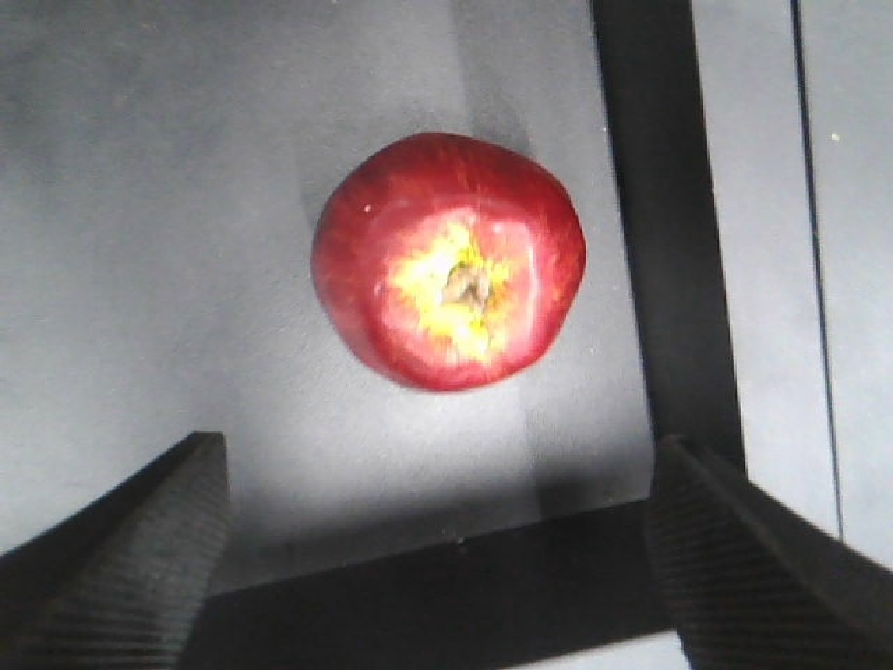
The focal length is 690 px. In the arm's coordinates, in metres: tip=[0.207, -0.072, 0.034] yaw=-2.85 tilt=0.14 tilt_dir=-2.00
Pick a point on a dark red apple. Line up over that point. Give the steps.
Dark red apple: pixel (448, 261)
Spot straight below the gripper: (425, 373)
Error right in the image ≈ 0.005 m
Error up in the image ≈ 0.028 m
Image right, in the arm's axes = (cos(yaw), sin(yaw)) = (cos(-2.85), sin(-2.85)) = (-0.958, -0.287)
Image up, in the arm's axes = (-sin(yaw), cos(yaw)) = (0.287, -0.958)
Move = error right * image right + error up * image up = 0.005 * (-0.958, -0.287) + 0.028 * (0.287, -0.958) = (0.003, -0.028) m
New position = tip + move = (0.207, -0.072) + (0.003, -0.028) = (0.210, -0.100) m
Distance to move = sqrt(0.003^2 + (-0.028)^2) = 0.028 m
Lined up before moving (within 0.02 m)? 0.028 >= 0.02, so no
